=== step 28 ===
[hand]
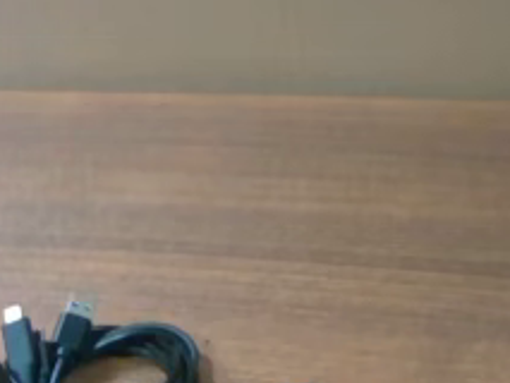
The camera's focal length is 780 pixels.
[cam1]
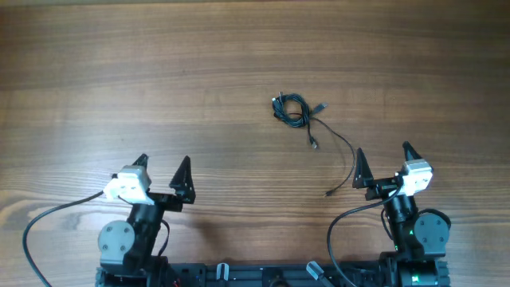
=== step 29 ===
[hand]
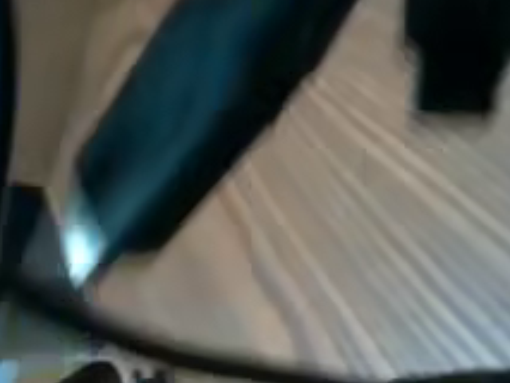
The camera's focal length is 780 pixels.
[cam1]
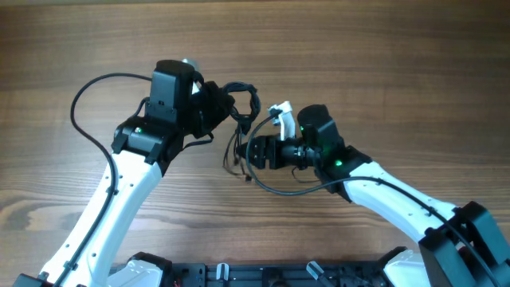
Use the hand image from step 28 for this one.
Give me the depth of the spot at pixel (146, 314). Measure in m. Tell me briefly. Approximately 0.430 meters.
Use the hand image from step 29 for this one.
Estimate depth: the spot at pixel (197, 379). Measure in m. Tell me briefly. Looks like 0.465 meters.
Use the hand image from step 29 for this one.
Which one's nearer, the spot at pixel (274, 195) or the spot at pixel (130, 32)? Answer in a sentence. The spot at pixel (274, 195) is in front.
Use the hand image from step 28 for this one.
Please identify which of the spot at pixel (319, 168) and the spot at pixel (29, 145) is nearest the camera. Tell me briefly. The spot at pixel (319, 168).
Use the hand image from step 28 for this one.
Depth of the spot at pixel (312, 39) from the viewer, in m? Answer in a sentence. The spot at pixel (312, 39) sits about 0.646 meters away.
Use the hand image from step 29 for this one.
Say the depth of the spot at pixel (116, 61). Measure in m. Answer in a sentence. Its depth is about 0.707 meters.
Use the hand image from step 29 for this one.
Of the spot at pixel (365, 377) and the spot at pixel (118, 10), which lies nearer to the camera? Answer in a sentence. It looks like the spot at pixel (365, 377) is nearer.
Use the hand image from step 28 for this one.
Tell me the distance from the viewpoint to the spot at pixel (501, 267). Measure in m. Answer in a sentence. It's about 0.419 meters away.
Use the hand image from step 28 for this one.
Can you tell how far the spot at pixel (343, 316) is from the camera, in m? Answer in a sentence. The spot at pixel (343, 316) sits about 0.405 meters away.
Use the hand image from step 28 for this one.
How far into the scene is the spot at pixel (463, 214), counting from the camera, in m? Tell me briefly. About 0.470 meters from the camera.
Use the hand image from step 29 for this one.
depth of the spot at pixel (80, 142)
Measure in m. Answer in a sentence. That's 0.771 meters.
